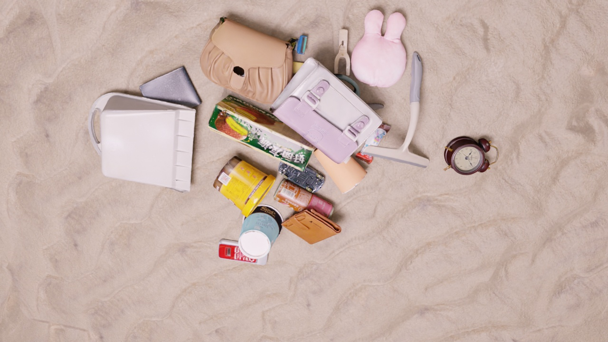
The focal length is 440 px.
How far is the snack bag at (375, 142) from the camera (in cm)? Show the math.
Edge pixels: (383, 122), (362, 160)
Actual size ~ 10.3 cm
Size in pixels = sqrt((383 - 362)**2 + (160 - 122)**2) = 43 px
Depth = focal length * actual size / size in pixels = 440 * 10.3 / 43 = 105.4 cm
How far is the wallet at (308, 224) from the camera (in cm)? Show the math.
Edge pixels: (282, 223), (341, 230)
Actual size ~ 14.6 cm
Size in pixels = sqrt((341 - 282)**2 + (230 - 223)**2) = 59 px
Depth = focal length * actual size / size in pixels = 440 * 14.6 / 59 = 108.9 cm
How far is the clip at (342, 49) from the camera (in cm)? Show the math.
Edge pixels: (346, 29), (344, 74)
Actual size ~ 10.0 cm
Size in pixels = sqrt((346 - 344)**2 + (74 - 29)**2) = 45 px
Depth = focal length * actual size / size in pixels = 440 * 10.0 / 45 = 97.8 cm
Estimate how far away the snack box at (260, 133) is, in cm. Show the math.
Edge pixels: (214, 108), (312, 153)
Actual size ~ 24.8 cm
Size in pixels = sqrt((312 - 214)**2 + (153 - 108)**2) = 108 px
Depth = focal length * actual size / size in pixels = 440 * 24.8 / 108 = 101.0 cm
